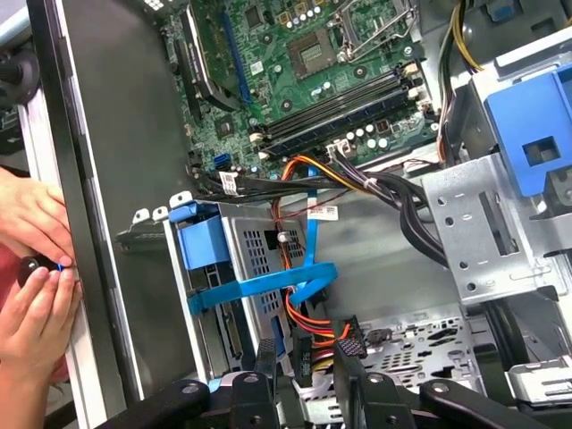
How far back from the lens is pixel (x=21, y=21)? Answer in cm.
Looks like 49.1 centimeters.
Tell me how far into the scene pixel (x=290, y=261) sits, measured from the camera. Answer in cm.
The camera is 28.7 centimeters from pixel (x=290, y=261).
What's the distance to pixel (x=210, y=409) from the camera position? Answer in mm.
The camera is 106 millimeters from pixel (x=210, y=409).
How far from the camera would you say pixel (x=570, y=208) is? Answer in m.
Estimated at 0.141 meters.
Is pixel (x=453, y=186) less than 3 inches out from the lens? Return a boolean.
False
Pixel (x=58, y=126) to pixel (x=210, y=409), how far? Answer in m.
I get 0.229 meters.
